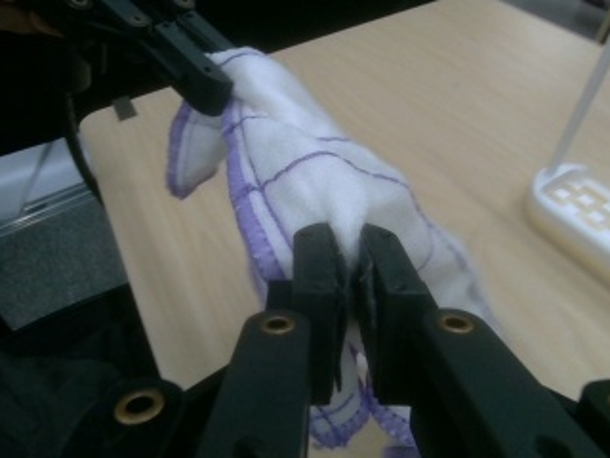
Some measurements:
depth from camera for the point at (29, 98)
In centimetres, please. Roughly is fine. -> ~111 cm
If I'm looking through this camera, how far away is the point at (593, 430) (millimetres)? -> ~56 mm
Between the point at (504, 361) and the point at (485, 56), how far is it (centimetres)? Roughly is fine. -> ~53 cm
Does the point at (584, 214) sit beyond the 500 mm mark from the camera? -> no
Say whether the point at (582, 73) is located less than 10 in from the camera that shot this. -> no
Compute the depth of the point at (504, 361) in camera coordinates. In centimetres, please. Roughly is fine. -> ~6 cm
